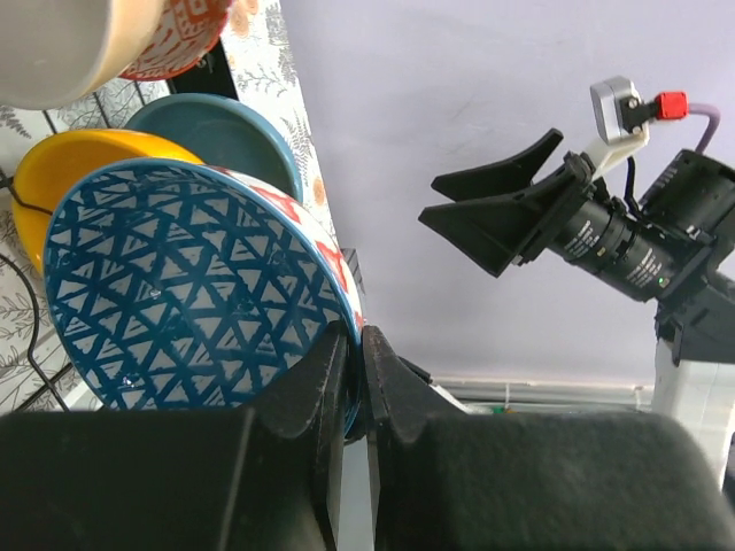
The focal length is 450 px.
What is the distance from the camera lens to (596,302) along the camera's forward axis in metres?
0.69

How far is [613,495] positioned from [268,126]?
0.25m

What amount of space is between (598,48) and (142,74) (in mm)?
495

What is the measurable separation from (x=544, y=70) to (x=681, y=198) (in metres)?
0.26

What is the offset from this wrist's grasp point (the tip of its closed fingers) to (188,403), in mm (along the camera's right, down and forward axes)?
(-65, 31, 27)

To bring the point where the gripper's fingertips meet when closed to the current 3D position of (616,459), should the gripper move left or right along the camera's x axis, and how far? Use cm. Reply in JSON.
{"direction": "right", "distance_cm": 2.0}

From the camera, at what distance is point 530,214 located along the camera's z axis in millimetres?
340

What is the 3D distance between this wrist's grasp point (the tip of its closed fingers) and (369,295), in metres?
0.64

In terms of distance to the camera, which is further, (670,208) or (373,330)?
(670,208)

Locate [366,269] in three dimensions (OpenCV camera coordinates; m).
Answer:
(0.014, -0.018, 0.757)

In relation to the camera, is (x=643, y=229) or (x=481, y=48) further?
(x=481, y=48)

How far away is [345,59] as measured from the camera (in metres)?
0.57

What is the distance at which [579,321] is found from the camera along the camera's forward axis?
2.352 feet

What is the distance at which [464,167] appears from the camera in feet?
2.02

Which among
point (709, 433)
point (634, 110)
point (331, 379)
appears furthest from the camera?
point (709, 433)

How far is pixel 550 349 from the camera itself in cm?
76.2

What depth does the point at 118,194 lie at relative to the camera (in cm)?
14.5

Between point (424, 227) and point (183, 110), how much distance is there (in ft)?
1.56

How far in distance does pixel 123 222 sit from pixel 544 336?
0.72m

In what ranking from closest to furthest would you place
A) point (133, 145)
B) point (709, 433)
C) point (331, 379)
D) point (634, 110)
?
point (331, 379) < point (133, 145) < point (634, 110) < point (709, 433)

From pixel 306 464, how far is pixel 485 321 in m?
0.74

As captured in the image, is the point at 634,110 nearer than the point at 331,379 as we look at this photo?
No

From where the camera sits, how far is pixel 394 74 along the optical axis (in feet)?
1.86

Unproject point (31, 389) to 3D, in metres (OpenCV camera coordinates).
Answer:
(-0.171, 0.057, 0.232)

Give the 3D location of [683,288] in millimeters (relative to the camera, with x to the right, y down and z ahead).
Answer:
(264, 7, 361)

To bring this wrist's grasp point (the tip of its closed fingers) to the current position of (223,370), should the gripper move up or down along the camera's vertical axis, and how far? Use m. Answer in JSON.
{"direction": "down", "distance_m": 0.019}

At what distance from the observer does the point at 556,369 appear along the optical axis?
0.78 meters
